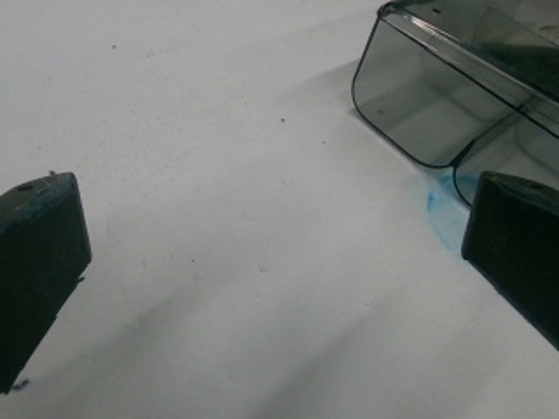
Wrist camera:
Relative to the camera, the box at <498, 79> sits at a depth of 13.5 centimeters.
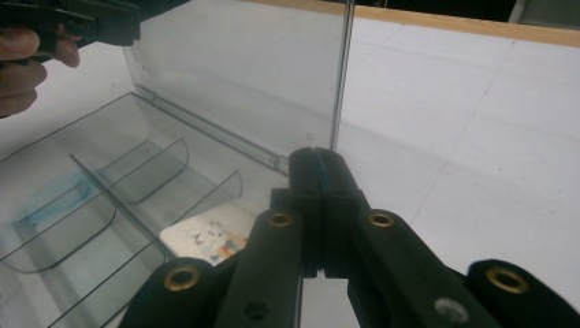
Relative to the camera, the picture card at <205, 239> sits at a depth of 14.8 centimeters.
